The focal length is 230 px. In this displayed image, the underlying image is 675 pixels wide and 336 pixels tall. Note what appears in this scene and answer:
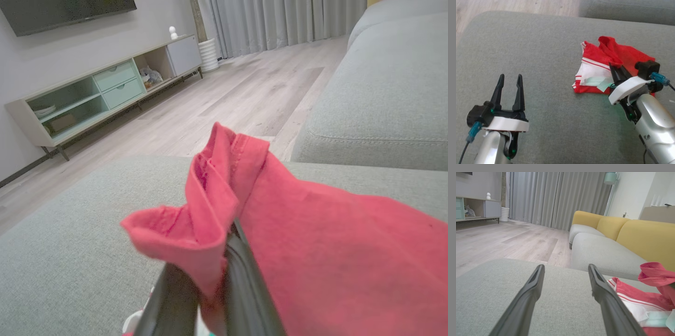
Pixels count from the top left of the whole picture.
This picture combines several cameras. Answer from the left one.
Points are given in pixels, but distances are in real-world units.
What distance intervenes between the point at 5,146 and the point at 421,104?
229.1 centimetres

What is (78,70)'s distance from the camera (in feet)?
6.587

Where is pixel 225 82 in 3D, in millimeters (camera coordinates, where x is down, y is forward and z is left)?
(-872, 2432, -13)

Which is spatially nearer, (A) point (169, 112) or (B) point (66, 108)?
(B) point (66, 108)

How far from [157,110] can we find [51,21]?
1034 millimetres

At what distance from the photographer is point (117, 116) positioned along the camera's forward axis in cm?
240.4

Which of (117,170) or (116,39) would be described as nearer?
(117,170)

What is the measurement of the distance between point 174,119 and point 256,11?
91.94 inches

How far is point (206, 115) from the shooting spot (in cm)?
172.2

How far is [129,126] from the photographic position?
200.7cm

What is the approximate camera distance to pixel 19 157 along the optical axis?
1.669 metres

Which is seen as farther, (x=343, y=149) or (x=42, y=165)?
(x=42, y=165)

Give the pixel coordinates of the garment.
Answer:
(329,242)

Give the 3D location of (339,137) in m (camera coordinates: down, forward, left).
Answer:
(-0.052, 0.417, -0.200)

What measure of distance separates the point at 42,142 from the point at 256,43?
301.1 cm

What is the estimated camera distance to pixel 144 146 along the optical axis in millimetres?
1526

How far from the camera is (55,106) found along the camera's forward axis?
1.687 metres

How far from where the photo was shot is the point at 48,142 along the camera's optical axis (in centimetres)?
160.6
